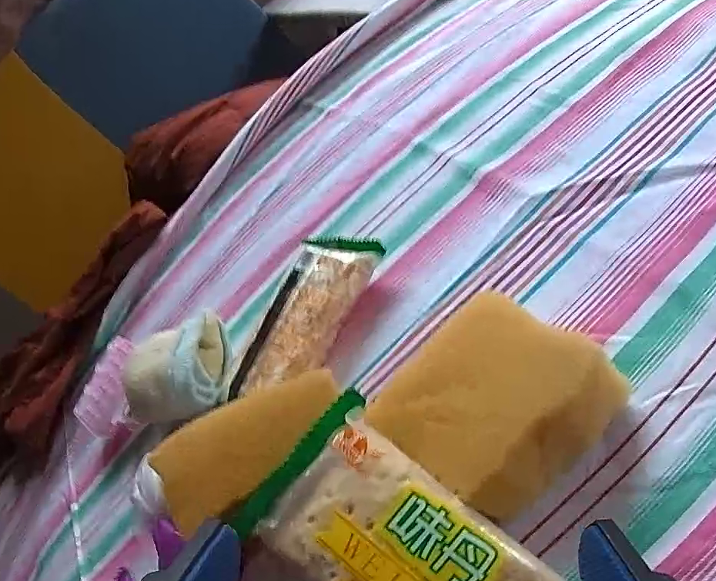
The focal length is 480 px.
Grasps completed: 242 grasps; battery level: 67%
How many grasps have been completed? 242 grasps have been completed.
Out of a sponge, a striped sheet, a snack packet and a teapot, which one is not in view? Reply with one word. Teapot
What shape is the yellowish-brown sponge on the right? It is a thick, roughly rectangular block.
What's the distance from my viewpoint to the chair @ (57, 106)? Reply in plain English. Approximately 72.7 centimeters.
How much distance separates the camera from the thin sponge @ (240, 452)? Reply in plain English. It's 14.3 centimeters away.
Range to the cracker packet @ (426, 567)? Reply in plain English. It's about 11.3 centimeters away.
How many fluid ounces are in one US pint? 16 fluid ounces
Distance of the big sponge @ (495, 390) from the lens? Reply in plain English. Depth: 13.3 centimeters.
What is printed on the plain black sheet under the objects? The sheet isn't black; it has coloured stripes on white.
